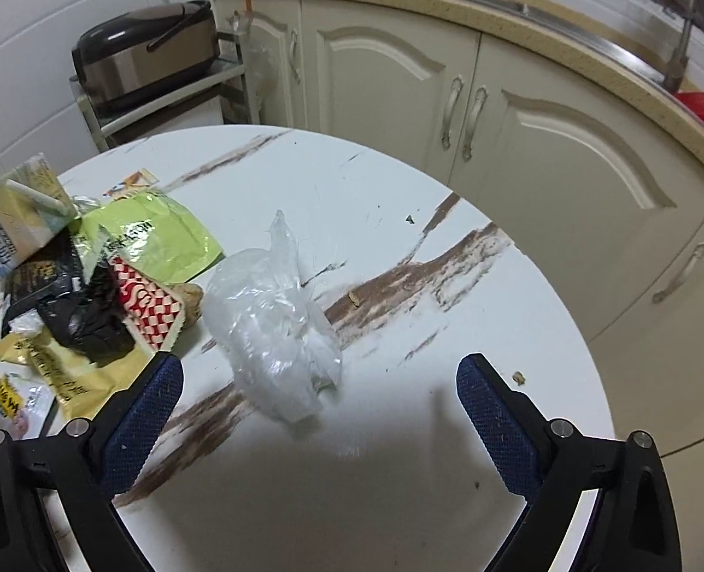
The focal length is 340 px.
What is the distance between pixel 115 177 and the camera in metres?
0.236

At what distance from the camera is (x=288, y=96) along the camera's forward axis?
0.812 meters

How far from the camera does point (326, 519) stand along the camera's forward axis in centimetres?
11.7

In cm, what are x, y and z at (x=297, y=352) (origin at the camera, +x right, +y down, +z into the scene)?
(-1.9, 2.3, 11.7)

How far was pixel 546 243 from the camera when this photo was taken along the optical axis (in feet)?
1.777

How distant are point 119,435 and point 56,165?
113.7cm

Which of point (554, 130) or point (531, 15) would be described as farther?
point (531, 15)

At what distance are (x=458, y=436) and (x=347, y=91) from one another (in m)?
0.720

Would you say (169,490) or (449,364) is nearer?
(169,490)

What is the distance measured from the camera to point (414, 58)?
0.491 m

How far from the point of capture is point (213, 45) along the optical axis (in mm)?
627

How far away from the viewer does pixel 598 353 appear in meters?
0.569

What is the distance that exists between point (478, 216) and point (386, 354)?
0.121 meters

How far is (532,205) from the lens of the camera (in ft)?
1.708

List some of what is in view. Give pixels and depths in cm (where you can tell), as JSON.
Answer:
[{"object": "crumpled clear plastic bag", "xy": [277, 324]}, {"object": "rice cooker", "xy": [145, 52], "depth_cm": 49.5}]

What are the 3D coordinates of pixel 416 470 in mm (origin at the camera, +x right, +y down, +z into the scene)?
(30, 81, 131)

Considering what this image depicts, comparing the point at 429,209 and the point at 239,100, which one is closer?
the point at 429,209

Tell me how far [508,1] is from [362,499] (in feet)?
3.083
